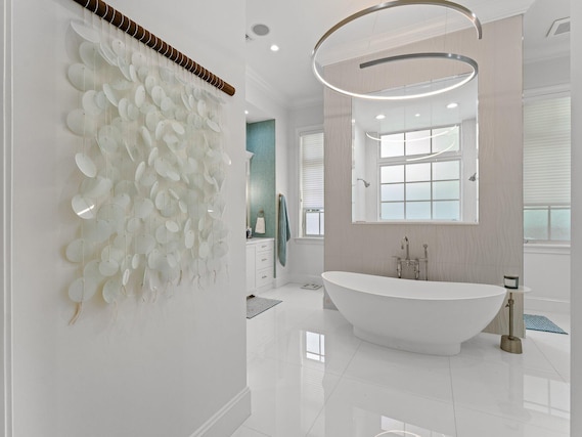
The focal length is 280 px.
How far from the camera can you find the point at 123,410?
1.04m

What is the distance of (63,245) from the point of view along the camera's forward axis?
874 millimetres

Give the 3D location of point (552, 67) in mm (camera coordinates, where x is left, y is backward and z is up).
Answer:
(-3163, -3313, 1825)

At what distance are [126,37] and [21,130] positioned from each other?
1.70 feet

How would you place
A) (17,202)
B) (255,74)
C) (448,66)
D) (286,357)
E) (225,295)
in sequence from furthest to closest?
(255,74) > (448,66) > (286,357) > (225,295) > (17,202)

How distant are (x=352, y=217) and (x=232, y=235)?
86.6 inches

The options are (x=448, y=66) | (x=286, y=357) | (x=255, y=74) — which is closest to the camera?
(x=286, y=357)

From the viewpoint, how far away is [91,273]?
0.93 metres

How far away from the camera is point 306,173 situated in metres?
4.98

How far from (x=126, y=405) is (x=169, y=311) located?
346 millimetres

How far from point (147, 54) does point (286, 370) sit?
2172mm

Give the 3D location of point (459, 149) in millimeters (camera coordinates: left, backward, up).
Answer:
(-1898, -3108, 768)

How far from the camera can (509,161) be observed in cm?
269

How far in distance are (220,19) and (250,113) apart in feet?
9.87

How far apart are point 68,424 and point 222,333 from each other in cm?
72

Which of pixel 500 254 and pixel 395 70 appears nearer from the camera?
pixel 500 254

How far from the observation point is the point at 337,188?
359 centimetres

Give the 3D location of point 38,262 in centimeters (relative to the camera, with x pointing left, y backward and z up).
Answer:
(71, -81, -12)

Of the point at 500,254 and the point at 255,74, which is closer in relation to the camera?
the point at 500,254

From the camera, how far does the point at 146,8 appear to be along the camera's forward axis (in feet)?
3.73

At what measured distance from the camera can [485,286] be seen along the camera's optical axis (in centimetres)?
262

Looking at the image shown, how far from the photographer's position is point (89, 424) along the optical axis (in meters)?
0.93

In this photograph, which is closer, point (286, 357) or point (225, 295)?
point (225, 295)
